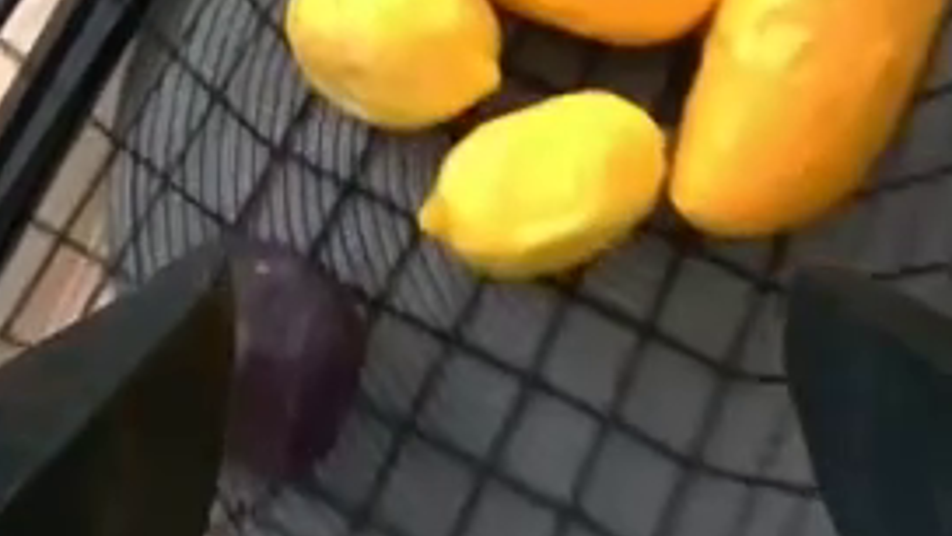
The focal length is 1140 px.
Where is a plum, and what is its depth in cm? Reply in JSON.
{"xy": [288, 359], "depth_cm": 28.5}
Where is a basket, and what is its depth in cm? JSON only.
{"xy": [705, 359], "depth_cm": 33.4}
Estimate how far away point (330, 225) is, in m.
0.35
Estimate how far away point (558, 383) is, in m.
0.33
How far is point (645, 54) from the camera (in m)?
0.36
